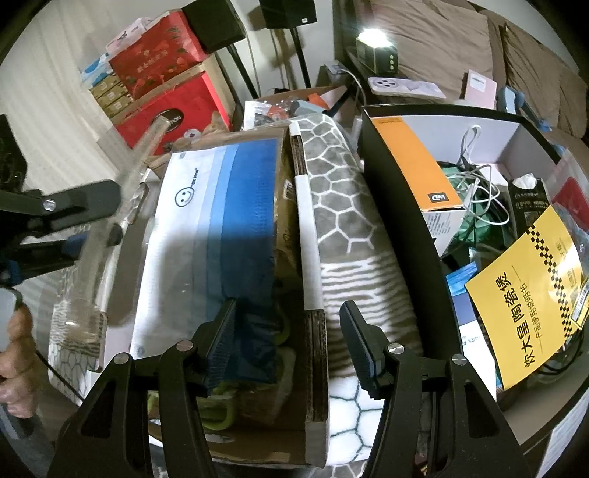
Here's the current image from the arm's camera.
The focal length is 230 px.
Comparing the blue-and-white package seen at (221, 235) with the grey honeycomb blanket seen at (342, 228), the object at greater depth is the grey honeycomb blanket.
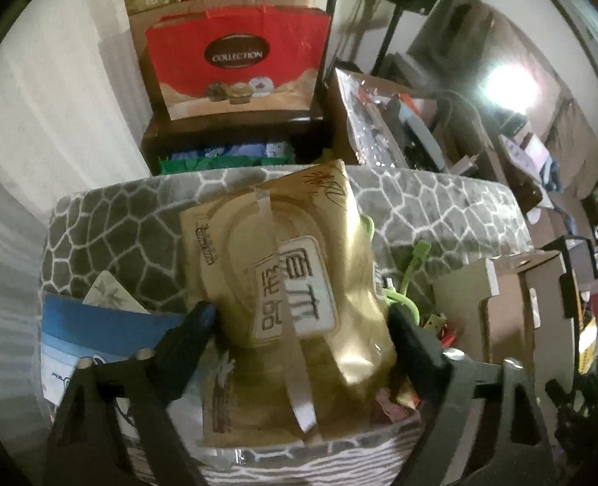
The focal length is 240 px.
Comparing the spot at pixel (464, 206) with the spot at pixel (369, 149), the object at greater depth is the spot at pixel (369, 149).
